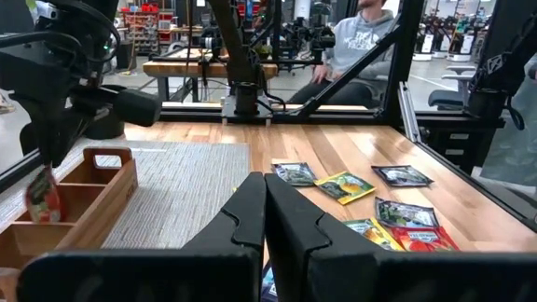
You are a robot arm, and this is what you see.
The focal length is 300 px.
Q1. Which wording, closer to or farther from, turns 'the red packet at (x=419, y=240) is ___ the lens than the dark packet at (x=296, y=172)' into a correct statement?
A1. Closer to.

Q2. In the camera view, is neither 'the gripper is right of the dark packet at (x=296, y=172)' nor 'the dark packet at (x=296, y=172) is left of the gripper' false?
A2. No.

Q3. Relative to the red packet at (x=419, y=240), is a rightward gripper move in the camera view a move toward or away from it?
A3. Toward.

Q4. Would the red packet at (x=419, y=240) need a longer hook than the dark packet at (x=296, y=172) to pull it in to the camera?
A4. No.

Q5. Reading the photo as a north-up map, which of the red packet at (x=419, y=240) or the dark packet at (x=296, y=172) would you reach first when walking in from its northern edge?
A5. The dark packet.

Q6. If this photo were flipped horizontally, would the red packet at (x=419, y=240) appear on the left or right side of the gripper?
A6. Left.

